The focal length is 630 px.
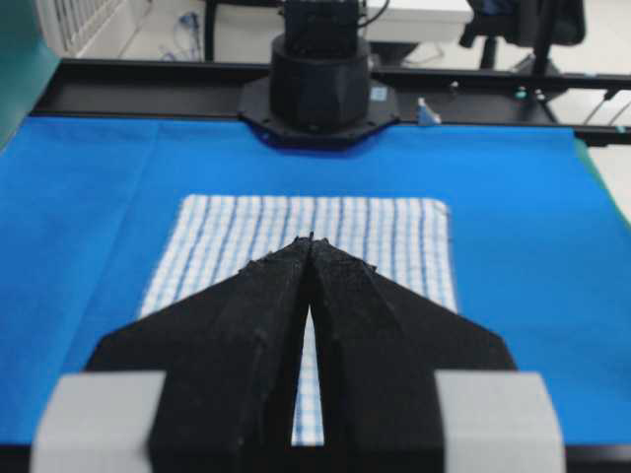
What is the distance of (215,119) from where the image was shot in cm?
76.0

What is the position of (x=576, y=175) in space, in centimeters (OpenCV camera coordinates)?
(29.9, -6.2, 68.9)

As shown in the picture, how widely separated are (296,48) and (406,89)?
0.222 m

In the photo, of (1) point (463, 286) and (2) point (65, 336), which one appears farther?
(1) point (463, 286)

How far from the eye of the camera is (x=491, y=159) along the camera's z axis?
71.1cm

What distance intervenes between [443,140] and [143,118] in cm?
36.1

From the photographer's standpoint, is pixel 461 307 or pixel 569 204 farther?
pixel 569 204

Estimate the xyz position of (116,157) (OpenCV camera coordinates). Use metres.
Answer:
(-0.210, -0.084, 0.701)

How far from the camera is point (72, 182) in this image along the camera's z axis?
0.659 metres

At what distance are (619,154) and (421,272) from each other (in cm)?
40.5

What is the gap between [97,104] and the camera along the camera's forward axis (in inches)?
31.01

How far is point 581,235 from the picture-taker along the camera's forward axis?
604mm

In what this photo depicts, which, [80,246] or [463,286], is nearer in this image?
[463,286]

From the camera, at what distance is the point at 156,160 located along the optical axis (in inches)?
27.46

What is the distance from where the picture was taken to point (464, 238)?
600 mm

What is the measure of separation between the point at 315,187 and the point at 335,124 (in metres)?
0.100

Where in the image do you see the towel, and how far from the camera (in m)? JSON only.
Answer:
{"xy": [394, 237], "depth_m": 0.592}

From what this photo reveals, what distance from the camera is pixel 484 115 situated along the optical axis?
796mm
